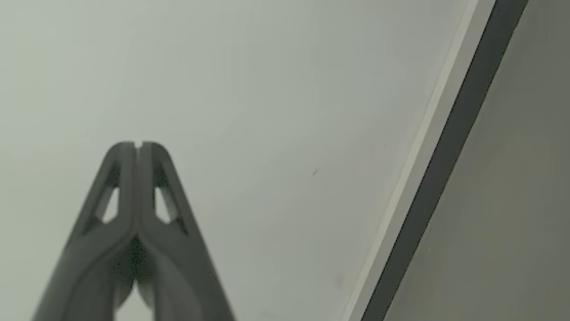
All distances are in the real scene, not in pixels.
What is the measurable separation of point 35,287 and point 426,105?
610 mm

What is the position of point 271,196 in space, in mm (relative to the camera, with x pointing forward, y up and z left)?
(722, -51, 24)

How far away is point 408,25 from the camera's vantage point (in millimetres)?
654

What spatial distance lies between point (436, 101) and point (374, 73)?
3.96 inches

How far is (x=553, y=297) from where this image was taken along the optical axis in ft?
2.118

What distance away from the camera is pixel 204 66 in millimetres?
592

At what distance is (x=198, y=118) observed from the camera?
62.5 cm

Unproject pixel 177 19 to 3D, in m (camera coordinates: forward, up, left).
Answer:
(0.552, 0.163, 0.123)

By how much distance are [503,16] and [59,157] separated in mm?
581

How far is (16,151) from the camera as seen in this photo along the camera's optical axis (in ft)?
1.862

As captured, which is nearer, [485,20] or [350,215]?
[485,20]

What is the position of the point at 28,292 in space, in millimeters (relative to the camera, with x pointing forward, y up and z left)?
(682, -204, 381)

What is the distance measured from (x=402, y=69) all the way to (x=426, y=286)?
1.133 feet

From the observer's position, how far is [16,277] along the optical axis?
66.4 cm

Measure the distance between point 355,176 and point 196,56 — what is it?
0.295 m

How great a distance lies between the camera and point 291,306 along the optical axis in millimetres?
846

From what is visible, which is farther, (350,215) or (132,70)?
(350,215)

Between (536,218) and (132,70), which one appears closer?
(132,70)

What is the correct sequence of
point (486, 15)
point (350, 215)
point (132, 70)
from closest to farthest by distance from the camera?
1. point (132, 70)
2. point (486, 15)
3. point (350, 215)

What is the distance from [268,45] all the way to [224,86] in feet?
0.237

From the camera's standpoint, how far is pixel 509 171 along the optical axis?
70.7 centimetres

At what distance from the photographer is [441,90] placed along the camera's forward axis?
0.711 m

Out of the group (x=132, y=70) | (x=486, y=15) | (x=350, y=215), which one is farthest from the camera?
(x=350, y=215)
